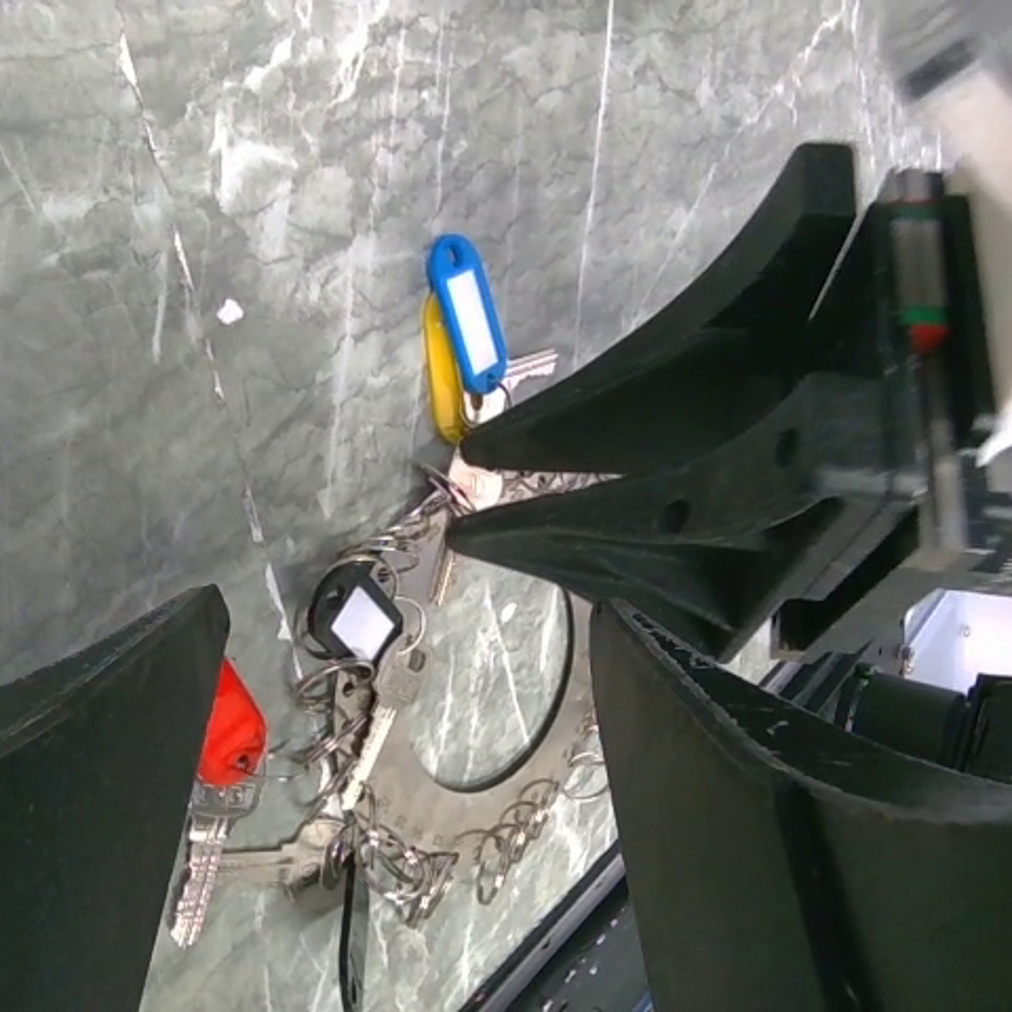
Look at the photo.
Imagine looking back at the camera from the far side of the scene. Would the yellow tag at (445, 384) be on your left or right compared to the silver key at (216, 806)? Left
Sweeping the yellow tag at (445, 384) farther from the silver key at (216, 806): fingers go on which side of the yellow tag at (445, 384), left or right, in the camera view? Left
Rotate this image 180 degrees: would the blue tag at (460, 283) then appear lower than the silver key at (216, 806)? Yes
